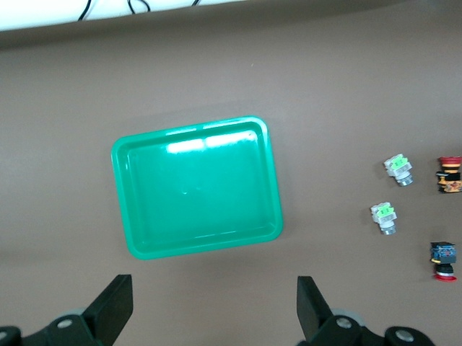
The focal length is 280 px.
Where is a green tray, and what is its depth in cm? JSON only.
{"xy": [196, 185], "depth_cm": 61.0}
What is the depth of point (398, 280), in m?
0.608
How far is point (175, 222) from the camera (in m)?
0.614
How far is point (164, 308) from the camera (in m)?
0.621
